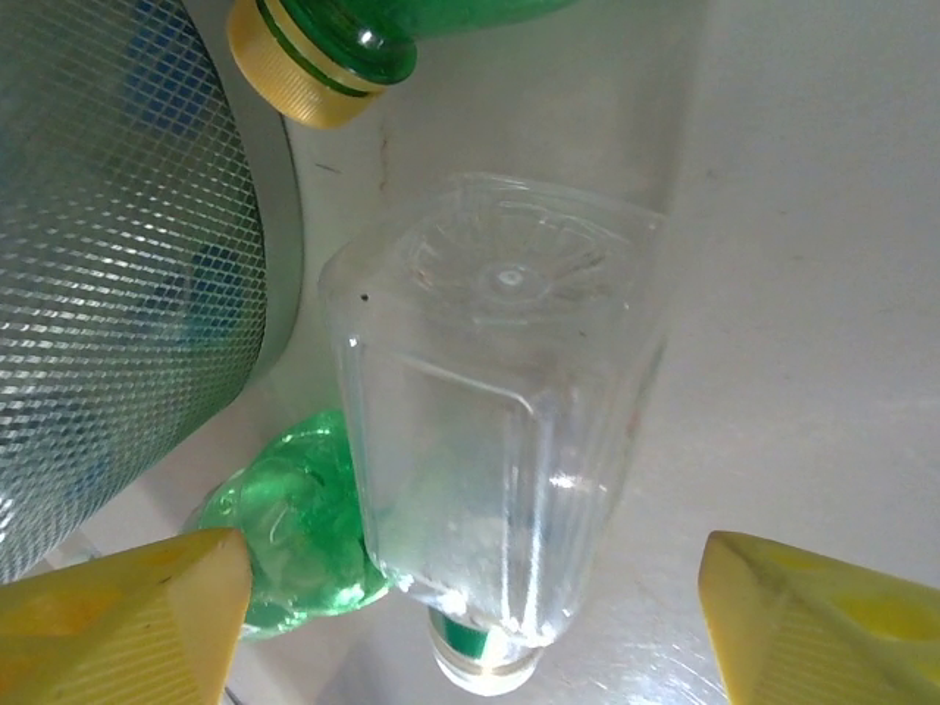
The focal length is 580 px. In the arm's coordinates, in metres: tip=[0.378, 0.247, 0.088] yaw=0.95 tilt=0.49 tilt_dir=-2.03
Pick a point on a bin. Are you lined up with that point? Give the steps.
Bin: at (118, 266)
Where the gripper would land: (514, 497)
Offset right in the image: about -0.093 m
Offset up in the image: about 0.029 m
Image right, in the arm's axes = (cos(yaw), sin(yaw)) = (cos(0.95), sin(0.95)) = (0.582, 0.813)
Image up, in the arm's axes = (-sin(yaw), cos(yaw)) = (-0.813, 0.582)
Move = offset right * image right + offset up * image up = -0.093 * (0.582, 0.813) + 0.029 * (-0.813, 0.582) = (-0.078, -0.059) m
Goal = tip + move = (0.378, 0.247) + (-0.078, -0.059) = (0.300, 0.188) m
Length of the move = sqrt((-0.078)^2 + (-0.059)^2) = 0.098 m
Lined up (within 0.02 m)? 0.098 >= 0.02, so no
